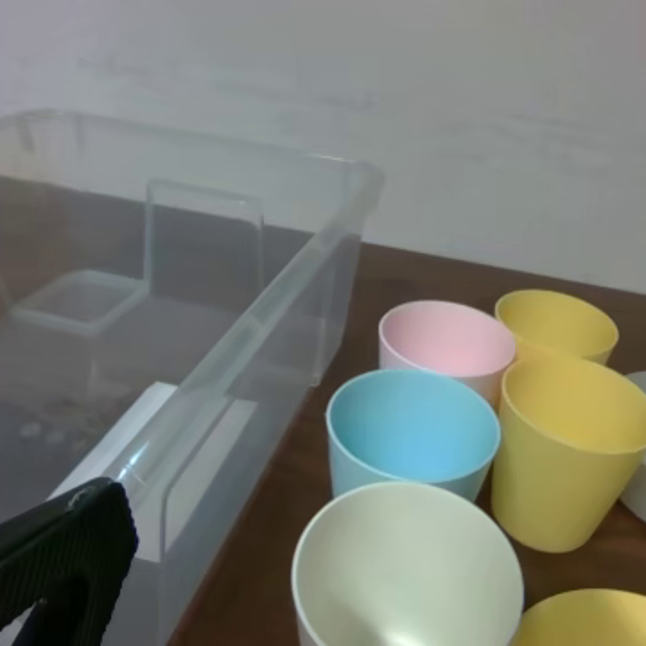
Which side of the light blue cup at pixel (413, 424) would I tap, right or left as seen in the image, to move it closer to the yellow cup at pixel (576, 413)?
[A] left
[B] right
[A] left
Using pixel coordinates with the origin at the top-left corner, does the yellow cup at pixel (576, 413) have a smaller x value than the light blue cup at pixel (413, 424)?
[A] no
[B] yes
[A] no
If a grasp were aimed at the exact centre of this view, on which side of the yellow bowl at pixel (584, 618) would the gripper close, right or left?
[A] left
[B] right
[A] left
